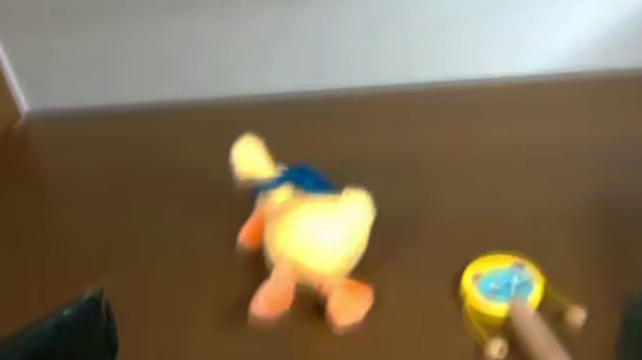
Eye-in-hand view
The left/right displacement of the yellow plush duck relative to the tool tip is 3.8 centimetres to the left.
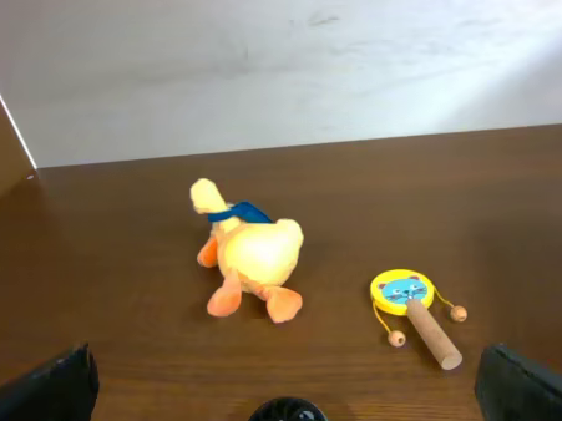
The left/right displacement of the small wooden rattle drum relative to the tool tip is 9.2 centimetres to the right.
